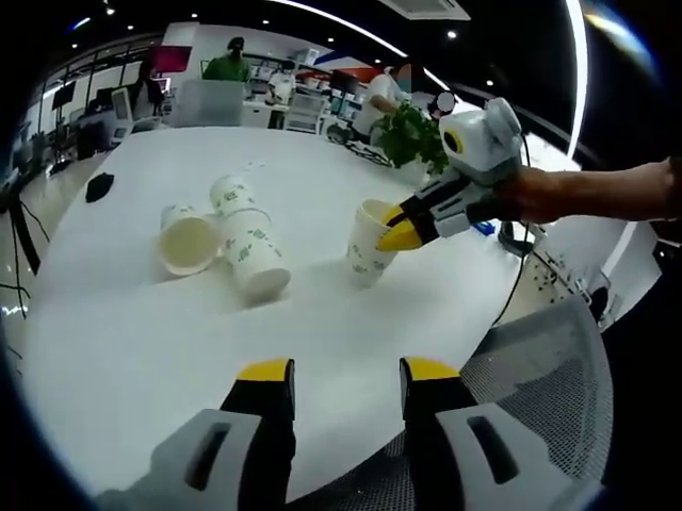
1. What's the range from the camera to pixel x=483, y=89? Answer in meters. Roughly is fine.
It's roughly 3.21 meters from the lens.
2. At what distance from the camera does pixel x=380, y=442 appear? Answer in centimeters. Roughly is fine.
15 centimeters, roughly.
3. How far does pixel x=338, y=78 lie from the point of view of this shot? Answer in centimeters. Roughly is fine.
Looks like 291 centimeters.
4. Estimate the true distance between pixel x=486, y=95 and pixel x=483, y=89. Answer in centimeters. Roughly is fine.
My estimate is 14 centimeters.
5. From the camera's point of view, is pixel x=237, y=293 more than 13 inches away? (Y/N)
N
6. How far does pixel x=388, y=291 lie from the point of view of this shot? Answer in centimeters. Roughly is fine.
32 centimeters.
